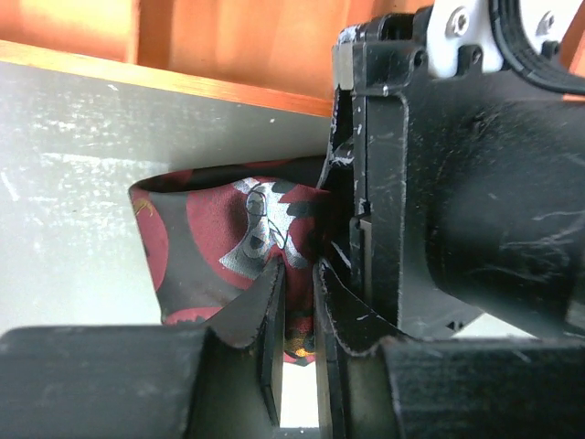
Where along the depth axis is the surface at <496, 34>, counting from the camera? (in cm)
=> 8.5
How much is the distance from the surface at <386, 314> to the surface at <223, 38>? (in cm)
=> 14.3
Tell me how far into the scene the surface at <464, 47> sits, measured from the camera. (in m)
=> 0.080
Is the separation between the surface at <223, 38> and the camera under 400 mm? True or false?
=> true
